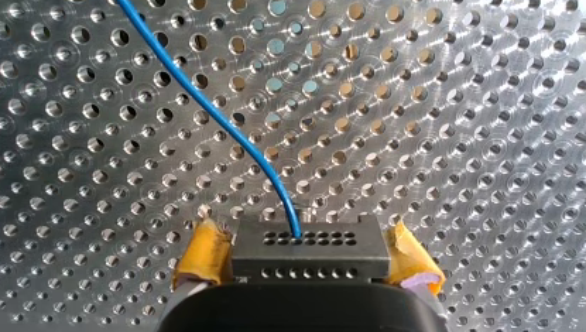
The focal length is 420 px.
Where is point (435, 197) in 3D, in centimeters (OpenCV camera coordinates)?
(8.9, 1.9, 26.5)

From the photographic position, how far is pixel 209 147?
0.816 feet

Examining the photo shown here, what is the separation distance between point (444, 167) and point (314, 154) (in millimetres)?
79

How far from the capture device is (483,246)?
0.279 m

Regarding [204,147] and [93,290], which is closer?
[204,147]

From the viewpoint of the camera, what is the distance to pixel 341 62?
0.230 m

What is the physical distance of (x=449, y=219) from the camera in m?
0.270

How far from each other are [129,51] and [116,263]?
0.138 metres

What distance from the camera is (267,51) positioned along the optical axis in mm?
228

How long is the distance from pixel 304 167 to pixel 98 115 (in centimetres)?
12.0

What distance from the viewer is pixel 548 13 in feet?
0.727

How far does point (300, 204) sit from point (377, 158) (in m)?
0.055

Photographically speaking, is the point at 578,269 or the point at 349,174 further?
the point at 578,269

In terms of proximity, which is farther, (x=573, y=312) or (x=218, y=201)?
(x=573, y=312)

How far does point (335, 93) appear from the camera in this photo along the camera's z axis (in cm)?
23.7

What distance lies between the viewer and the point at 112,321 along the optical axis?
0.297 meters

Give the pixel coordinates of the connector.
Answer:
(311, 243)

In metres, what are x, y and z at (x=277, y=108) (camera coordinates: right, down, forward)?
(-0.009, -0.033, 0.240)
